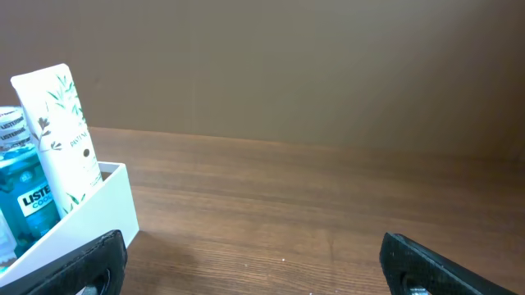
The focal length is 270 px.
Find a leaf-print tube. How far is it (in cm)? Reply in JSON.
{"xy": [44, 87], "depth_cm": 23.2}
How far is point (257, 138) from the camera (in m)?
0.639
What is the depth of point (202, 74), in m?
0.584
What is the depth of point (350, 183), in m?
0.484
